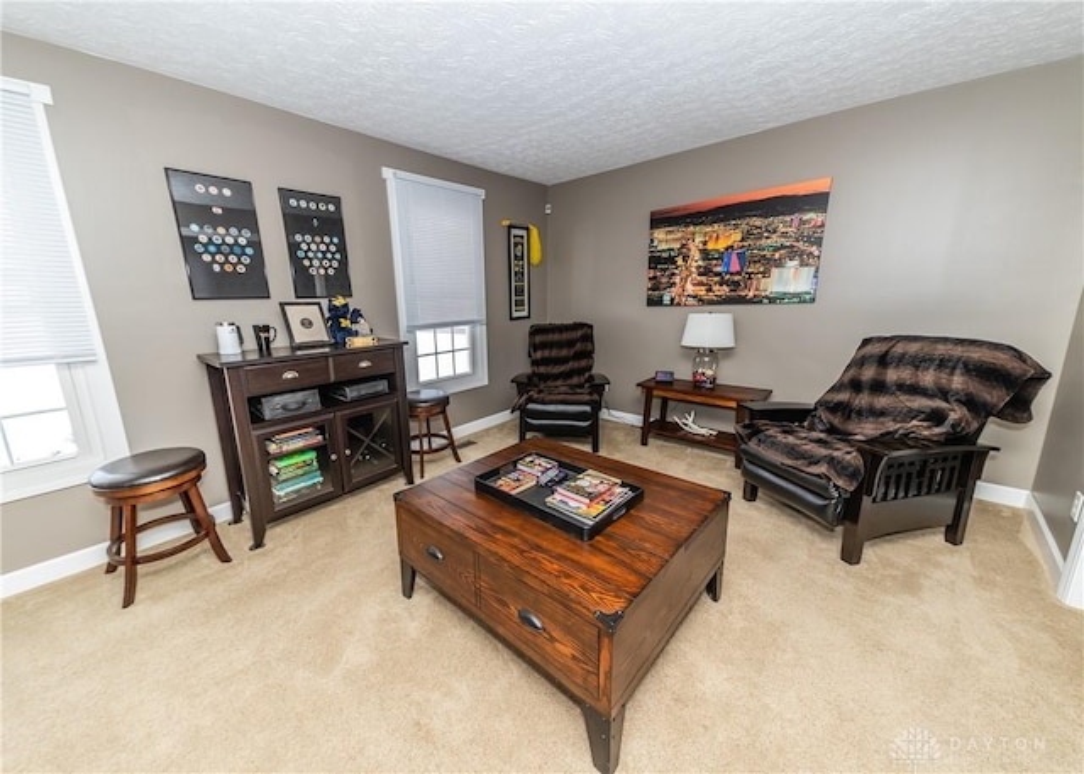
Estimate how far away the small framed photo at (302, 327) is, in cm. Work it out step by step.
Edge pixels: (279, 303), (331, 343)
Physical span ≈ 40.6 cm
Apparent span = √((331 - 279)² + (343 - 303)²) = 66 px
Focal length ≈ 400 px
Depth = focal length × physical span / apparent span = 400 × 40.6 / 66 = 246.1 cm
